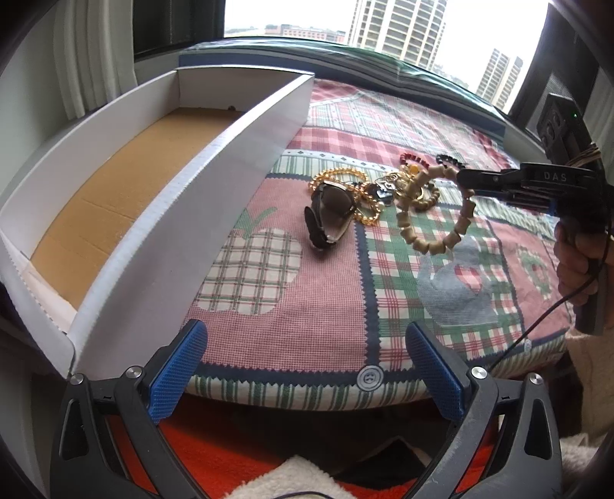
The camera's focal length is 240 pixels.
> the depth at pixel <470, 259>?
Around 10.4 inches.
> Depth order question: does pixel <275, 139> come after pixel <273, 108> going away from the camera? (yes/no)
Yes.
> Can you tell me which is farther away, pixel <196, 210> or pixel <321, 306>?
Pixel <321, 306>.
> how far is pixel <483, 250> from pixel <288, 332> in real life
Around 11.7 inches.
